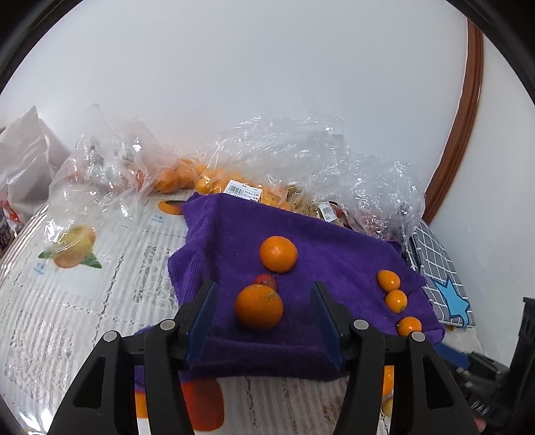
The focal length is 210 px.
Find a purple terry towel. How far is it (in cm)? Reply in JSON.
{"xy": [334, 254], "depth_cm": 30.8}
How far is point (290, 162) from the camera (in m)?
0.373
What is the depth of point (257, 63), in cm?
29.5
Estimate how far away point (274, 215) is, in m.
0.293
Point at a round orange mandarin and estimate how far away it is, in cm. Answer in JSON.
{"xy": [259, 306], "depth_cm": 15.6}
